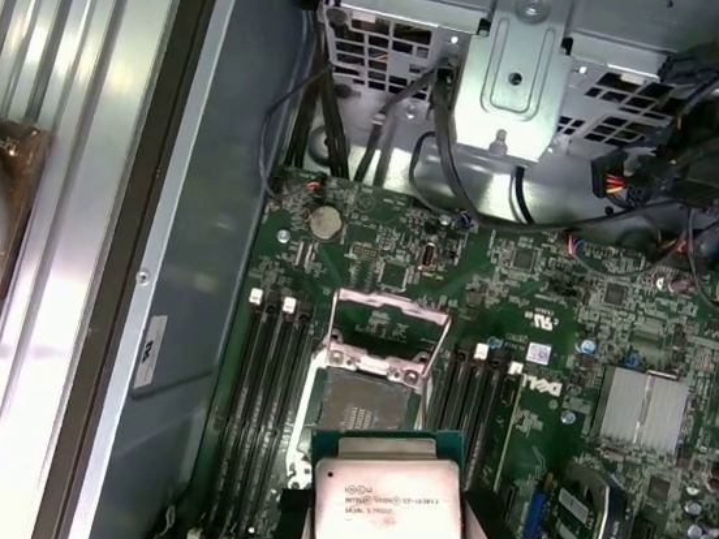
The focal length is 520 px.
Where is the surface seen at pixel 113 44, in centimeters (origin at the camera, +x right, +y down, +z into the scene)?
(-17.3, -15.9, 36.1)

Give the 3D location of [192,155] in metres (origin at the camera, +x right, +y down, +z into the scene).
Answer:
(-0.058, -0.039, 0.177)

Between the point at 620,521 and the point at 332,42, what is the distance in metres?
0.284

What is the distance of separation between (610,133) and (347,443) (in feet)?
0.858

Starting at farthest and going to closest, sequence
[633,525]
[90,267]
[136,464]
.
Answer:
[90,267], [633,525], [136,464]

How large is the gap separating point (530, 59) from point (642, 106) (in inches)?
2.94

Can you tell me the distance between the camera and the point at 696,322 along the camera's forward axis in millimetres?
312

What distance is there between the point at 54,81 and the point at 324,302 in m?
0.252

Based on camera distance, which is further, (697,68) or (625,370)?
(625,370)

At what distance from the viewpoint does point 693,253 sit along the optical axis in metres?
0.308

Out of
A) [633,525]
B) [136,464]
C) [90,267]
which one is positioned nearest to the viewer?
[136,464]

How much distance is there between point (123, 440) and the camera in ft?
0.664

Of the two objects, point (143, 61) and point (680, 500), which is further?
point (143, 61)

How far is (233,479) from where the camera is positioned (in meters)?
0.308

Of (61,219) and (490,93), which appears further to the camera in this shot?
(61,219)

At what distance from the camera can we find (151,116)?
17.5 centimetres

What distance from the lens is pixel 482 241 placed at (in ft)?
1.048

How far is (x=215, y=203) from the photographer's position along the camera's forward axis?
0.239 metres

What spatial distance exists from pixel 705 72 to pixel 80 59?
0.378 meters

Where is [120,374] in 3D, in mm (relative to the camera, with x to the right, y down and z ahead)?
(-80, 35, 168)

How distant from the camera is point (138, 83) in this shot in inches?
14.10

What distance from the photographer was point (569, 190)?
1.098 feet

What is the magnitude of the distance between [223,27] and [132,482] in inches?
7.67
